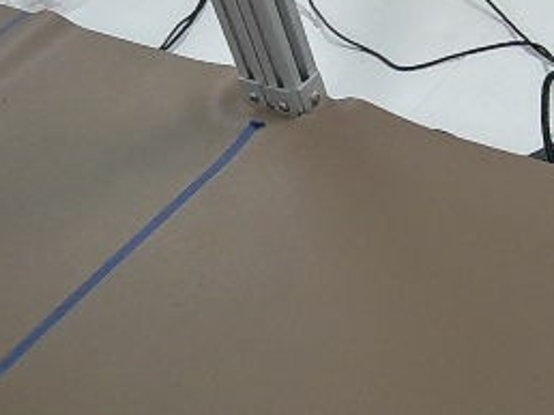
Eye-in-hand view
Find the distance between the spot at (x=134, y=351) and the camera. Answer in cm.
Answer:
Approx. 64.9 centimeters
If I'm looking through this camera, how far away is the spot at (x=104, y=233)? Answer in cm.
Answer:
Approx. 74.7 centimeters
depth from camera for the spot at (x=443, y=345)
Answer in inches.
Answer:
Approx. 22.7 inches
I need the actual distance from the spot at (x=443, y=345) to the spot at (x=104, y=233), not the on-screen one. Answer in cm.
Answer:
Approx. 28.8 centimeters
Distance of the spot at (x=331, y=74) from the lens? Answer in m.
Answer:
Approx. 1.003 meters
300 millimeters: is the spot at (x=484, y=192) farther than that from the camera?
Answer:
Yes
